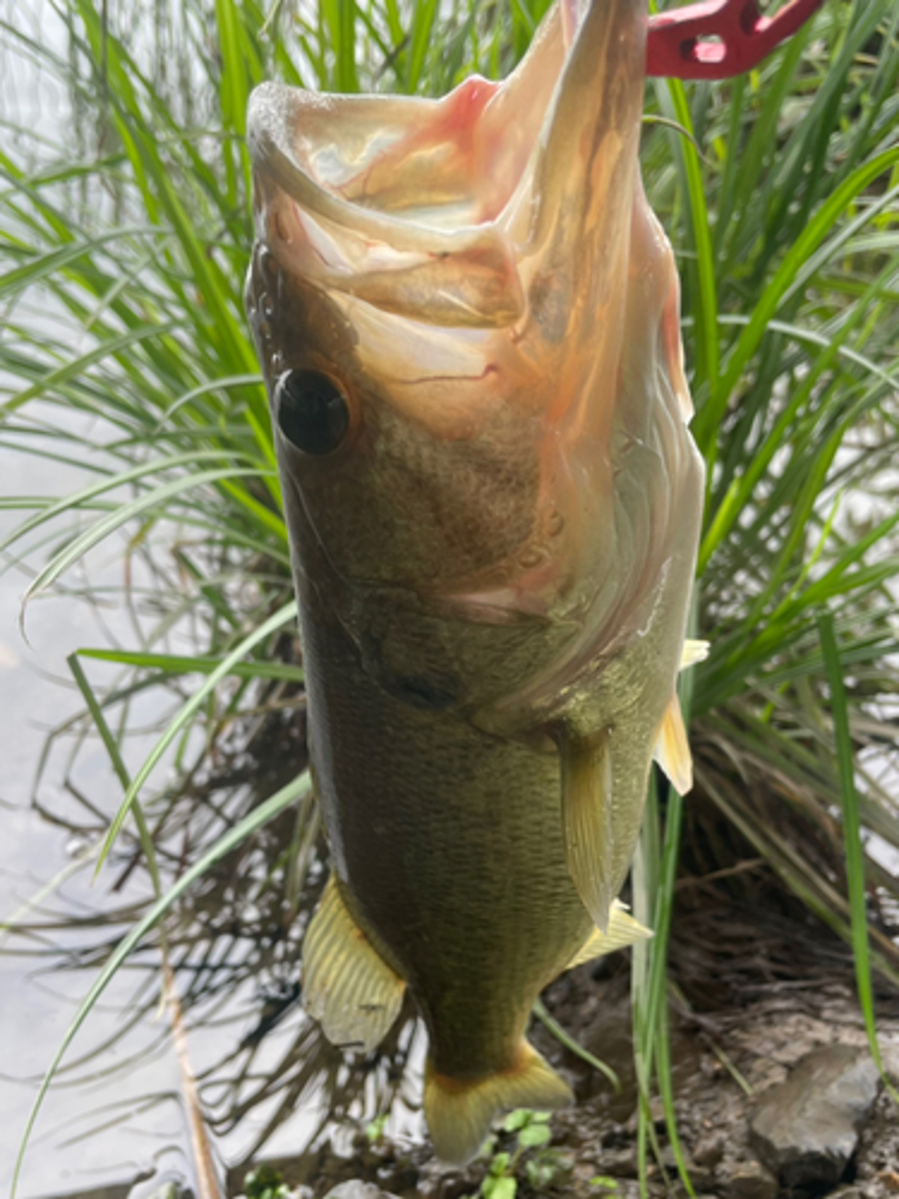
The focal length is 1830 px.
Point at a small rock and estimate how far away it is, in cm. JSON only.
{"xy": [816, 1116], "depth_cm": 108.9}
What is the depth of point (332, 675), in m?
0.761
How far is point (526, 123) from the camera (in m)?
0.690
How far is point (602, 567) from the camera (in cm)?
72.6
